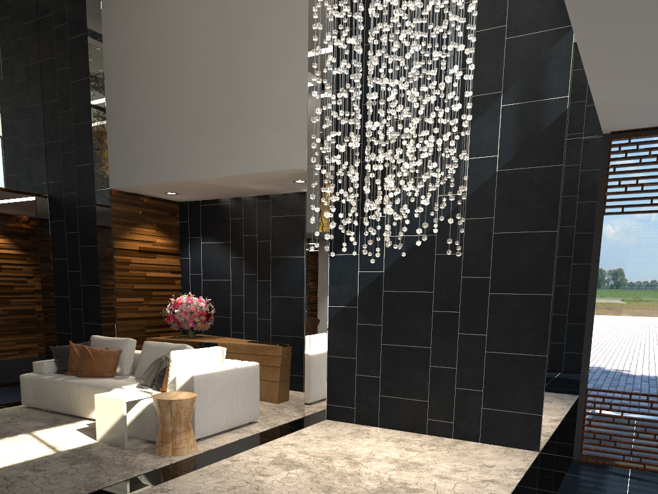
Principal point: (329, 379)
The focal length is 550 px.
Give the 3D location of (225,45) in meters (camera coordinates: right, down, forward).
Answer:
(-1.20, -3.86, 6.39)

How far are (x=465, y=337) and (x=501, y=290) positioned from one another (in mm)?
559

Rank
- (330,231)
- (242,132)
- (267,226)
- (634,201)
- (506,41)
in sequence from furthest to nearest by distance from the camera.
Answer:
(267,226) → (242,132) → (330,231) → (506,41) → (634,201)

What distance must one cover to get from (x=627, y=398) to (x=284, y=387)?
4.05 m

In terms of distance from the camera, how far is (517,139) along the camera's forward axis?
498cm

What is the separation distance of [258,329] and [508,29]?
193 inches

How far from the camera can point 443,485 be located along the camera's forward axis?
14.1 ft

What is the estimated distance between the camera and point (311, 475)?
4459 millimetres

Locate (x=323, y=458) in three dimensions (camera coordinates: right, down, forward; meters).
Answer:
(-0.05, 0.70, 4.90)

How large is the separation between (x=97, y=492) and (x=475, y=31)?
16.7 feet

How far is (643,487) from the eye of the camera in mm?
4344

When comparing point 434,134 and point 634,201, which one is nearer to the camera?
point 634,201

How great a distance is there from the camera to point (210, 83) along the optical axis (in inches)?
258

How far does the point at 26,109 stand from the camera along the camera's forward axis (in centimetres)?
790

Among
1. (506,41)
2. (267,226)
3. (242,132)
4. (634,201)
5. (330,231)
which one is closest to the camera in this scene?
(634,201)

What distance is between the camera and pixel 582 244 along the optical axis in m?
4.83

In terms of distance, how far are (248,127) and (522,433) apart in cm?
453

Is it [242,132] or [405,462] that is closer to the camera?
[405,462]

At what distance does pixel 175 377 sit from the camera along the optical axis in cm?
541

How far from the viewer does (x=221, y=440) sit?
17.8ft

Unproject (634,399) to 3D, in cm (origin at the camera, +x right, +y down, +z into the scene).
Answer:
(260, 16, 471)

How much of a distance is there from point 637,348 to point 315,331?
126 inches
